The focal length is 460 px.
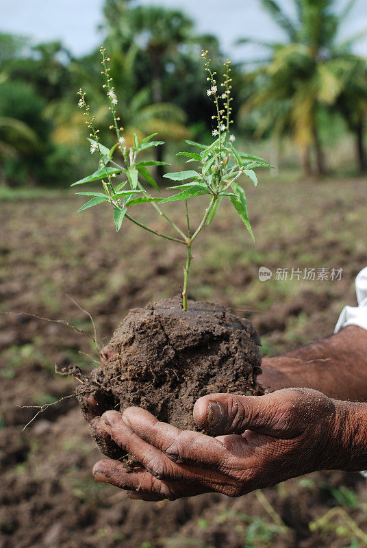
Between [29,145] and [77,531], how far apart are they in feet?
58.6

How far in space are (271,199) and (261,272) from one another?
5980mm

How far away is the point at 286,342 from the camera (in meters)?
4.00

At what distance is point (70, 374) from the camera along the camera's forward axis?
5.02 ft

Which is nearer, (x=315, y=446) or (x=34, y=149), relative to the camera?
(x=315, y=446)

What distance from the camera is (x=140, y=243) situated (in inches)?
281

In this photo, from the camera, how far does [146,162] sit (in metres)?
1.33

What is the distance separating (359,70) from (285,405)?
732 inches

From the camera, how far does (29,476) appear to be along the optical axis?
293 cm

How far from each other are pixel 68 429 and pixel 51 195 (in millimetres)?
12972

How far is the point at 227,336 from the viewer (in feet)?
4.63

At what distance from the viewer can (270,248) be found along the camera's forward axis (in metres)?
6.34

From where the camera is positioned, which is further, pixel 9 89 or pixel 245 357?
pixel 9 89

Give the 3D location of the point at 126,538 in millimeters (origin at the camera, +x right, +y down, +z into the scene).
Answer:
(-328, 1517, 2635)

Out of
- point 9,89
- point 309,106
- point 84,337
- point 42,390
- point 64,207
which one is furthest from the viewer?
point 9,89

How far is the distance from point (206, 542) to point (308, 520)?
64cm

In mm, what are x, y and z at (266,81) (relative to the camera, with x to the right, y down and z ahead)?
(3553, -8232, 19625)

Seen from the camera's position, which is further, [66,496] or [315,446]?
[66,496]

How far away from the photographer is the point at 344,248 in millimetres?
6105

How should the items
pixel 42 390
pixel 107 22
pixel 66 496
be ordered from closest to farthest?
pixel 66 496, pixel 42 390, pixel 107 22

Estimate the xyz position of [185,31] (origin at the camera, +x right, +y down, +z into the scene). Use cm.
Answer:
(7, -1034, 1958)

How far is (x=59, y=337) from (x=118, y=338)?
10.0 feet

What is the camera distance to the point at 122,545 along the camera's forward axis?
2.59 m
